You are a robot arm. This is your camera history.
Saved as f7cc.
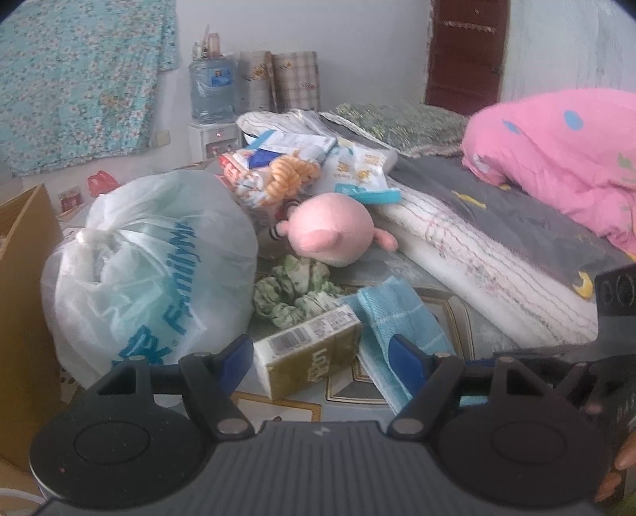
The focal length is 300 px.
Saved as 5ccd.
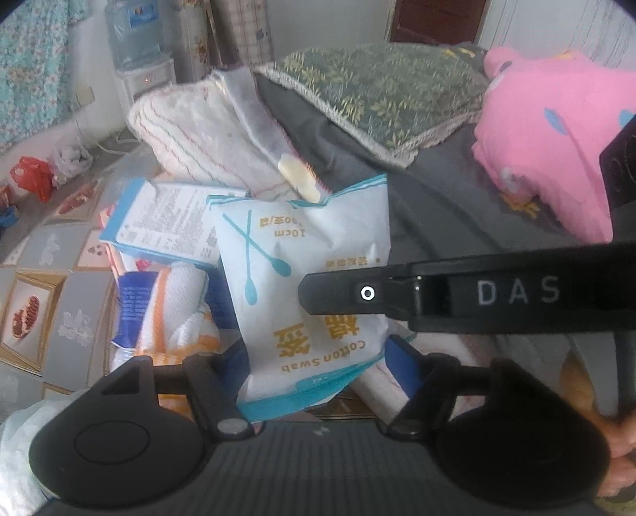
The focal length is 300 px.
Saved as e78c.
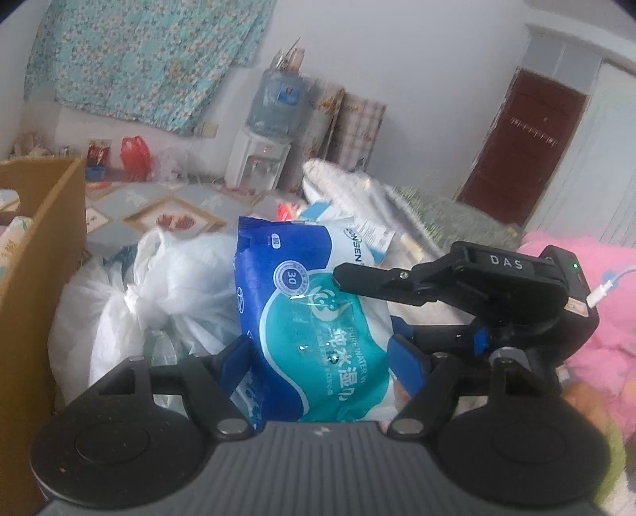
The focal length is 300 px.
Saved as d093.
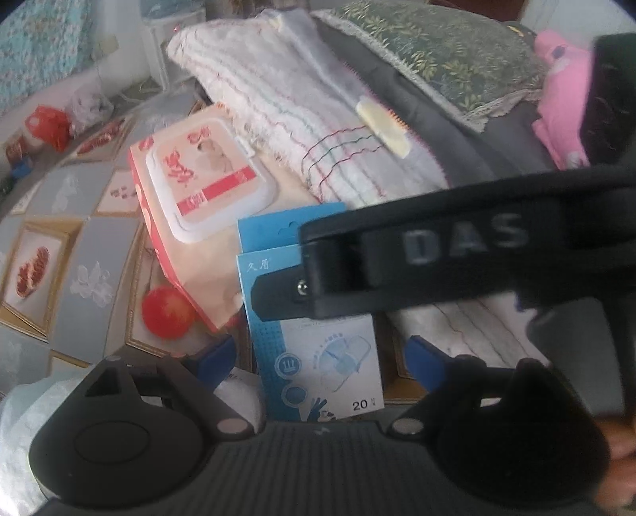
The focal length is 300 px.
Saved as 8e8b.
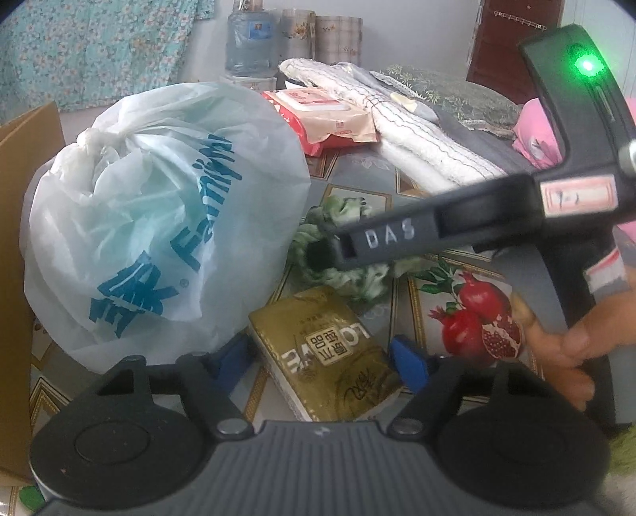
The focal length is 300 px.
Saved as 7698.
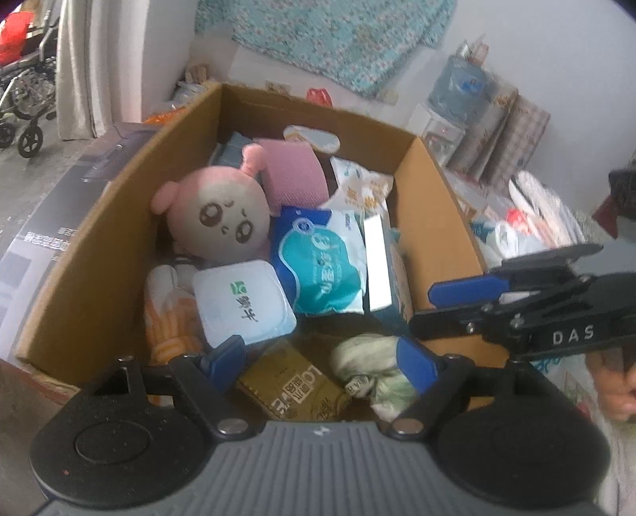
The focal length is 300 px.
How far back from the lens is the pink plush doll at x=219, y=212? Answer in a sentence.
That's 20.6 cm.
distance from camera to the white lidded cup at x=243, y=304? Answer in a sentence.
It's about 18.2 cm away.
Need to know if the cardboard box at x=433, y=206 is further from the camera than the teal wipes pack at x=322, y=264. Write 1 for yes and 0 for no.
1
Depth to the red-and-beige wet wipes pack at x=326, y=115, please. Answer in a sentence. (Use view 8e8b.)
The red-and-beige wet wipes pack at x=326, y=115 sits about 33.4 cm away.
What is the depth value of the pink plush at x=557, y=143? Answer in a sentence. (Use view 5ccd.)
That's 26.3 cm.
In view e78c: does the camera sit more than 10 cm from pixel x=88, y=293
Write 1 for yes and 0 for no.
1
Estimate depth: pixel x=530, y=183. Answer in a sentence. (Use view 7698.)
It's 60.6 cm away.
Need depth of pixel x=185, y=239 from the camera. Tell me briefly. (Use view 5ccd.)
Depth: 20.0 cm.
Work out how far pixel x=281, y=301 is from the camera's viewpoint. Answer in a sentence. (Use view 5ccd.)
It's about 12.6 cm away.
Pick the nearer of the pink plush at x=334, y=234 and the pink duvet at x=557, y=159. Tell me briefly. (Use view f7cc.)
The pink plush.
